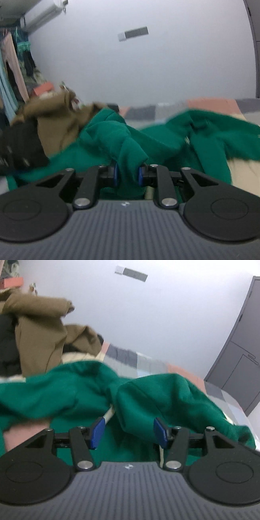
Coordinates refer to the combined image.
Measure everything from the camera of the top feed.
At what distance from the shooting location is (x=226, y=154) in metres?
0.335

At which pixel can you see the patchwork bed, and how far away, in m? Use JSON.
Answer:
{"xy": [213, 105], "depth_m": 0.593}

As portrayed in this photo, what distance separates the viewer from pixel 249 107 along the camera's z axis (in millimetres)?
509

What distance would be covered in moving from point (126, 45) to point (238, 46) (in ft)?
4.334

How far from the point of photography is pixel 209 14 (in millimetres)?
1061

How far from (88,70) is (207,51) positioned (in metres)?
1.478

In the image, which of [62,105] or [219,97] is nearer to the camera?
[62,105]

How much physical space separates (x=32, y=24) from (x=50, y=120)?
6.770 feet

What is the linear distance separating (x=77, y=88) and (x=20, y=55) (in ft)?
3.112

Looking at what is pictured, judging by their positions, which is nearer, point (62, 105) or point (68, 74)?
point (62, 105)

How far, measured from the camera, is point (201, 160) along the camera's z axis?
319 mm

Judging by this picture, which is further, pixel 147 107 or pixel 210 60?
pixel 210 60

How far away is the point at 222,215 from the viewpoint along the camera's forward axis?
4.3 centimetres

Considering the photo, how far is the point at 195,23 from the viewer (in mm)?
1169

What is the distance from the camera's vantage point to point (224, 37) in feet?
3.754

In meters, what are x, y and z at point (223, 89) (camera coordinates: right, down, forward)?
(1.100, -0.456, 1.448)

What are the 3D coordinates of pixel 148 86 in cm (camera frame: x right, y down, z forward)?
(21.8, -51.5, 169.0)

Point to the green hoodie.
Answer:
(163, 138)

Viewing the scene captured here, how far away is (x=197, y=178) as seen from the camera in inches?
3.20
